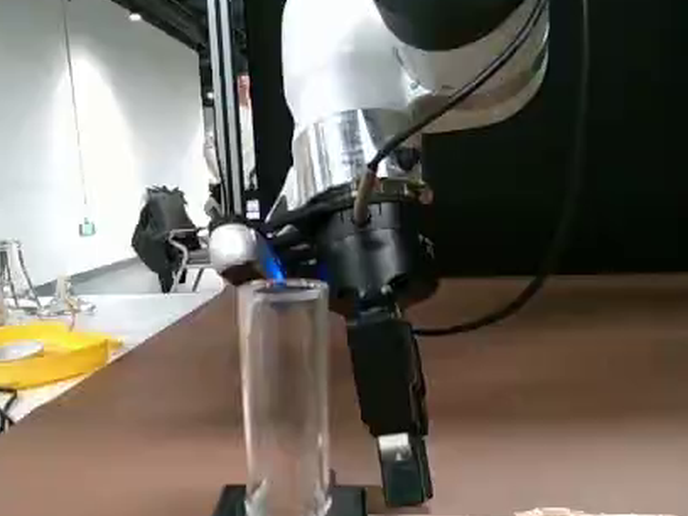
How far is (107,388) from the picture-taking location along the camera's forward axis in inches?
26.25

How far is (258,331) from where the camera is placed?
12.9 centimetres

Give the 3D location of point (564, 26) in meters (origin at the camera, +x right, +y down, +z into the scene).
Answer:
(0.397, -0.417, 1.221)

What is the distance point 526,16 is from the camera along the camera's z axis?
14.33 inches

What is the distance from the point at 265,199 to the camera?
52.48 inches

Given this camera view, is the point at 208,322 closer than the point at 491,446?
No

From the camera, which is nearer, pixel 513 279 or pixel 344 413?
pixel 344 413

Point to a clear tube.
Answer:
[287, 400]

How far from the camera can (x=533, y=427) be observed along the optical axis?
20.40 inches

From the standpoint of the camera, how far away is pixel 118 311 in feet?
3.701

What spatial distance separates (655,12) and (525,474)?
1.050 meters

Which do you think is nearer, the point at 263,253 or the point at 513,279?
the point at 263,253

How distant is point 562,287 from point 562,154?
0.878 feet

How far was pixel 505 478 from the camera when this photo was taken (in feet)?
1.417

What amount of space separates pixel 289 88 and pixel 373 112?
0.076m

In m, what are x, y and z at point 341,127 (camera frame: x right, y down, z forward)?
(-0.002, -0.082, 0.421)

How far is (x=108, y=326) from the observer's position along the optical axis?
99.9cm

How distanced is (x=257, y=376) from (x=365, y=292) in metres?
0.251
